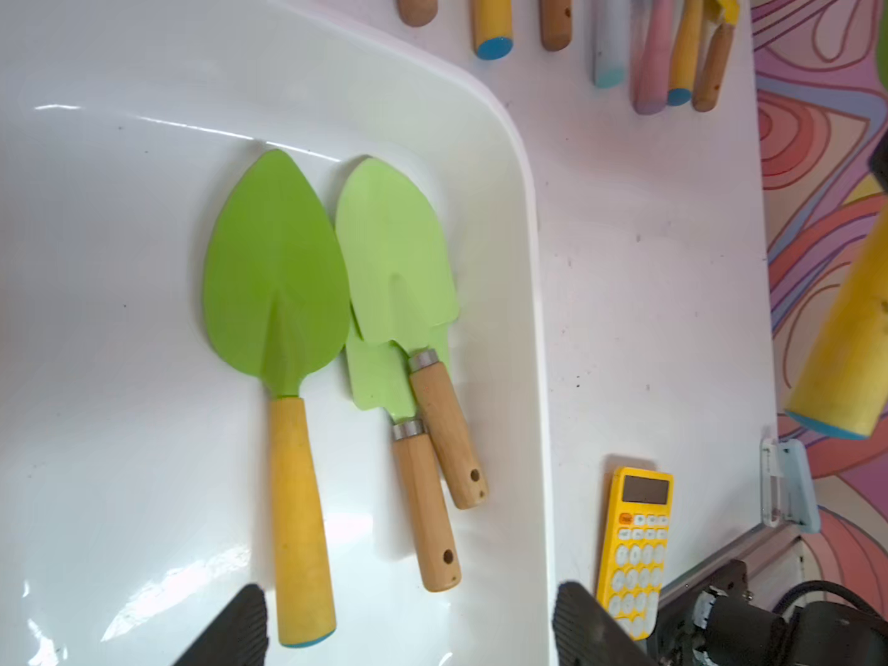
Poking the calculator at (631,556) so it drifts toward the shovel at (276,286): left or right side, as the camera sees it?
Right
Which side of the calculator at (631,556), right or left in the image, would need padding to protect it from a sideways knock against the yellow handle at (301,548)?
Left
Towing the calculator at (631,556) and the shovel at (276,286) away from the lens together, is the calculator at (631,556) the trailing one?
No
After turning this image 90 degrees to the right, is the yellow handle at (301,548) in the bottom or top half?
Top
